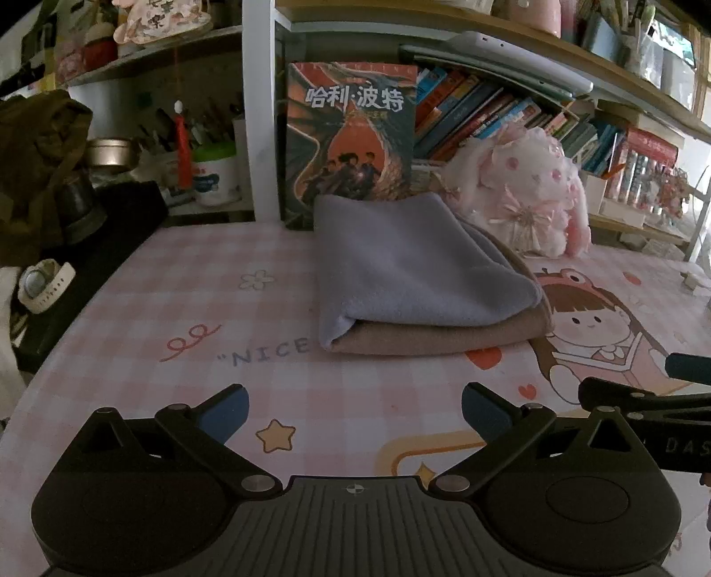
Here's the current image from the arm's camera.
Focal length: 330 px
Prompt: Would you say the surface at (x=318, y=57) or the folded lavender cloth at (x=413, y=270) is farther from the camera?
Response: surface at (x=318, y=57)

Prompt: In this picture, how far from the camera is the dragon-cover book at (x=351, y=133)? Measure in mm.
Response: 380

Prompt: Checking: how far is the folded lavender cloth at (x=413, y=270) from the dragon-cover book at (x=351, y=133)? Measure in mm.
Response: 224

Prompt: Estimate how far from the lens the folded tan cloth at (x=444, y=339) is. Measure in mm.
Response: 252

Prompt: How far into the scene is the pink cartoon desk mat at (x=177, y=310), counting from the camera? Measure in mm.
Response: 301

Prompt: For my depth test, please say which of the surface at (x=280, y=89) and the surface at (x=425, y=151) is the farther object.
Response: surface at (x=425, y=151)

